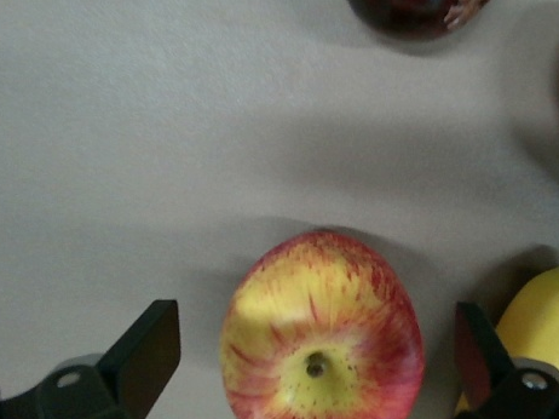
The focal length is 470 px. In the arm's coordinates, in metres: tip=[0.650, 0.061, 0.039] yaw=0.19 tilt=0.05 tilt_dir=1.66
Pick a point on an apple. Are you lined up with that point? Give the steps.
Apple: at (322, 333)
Going straight down, the gripper lands at: (316, 327)
Error right in the image: about 0.003 m
Error up in the image: about 0.005 m
Image right, in the arm's axes = (cos(yaw), sin(yaw)) = (cos(0.19), sin(0.19)) = (0.982, 0.189)
Image up, in the arm's axes = (-sin(yaw), cos(yaw)) = (-0.189, 0.982)
Move = error right * image right + error up * image up = 0.003 * (0.982, 0.189) + 0.005 * (-0.189, 0.982) = (0.002, 0.005) m
Goal = tip + move = (0.650, 0.061) + (0.002, 0.005) = (0.652, 0.066) m
Distance to move = sqrt(0.002^2 + 0.005^2) = 0.005 m
Lined up (within 0.02 m)? 0.005 < 0.02, so yes
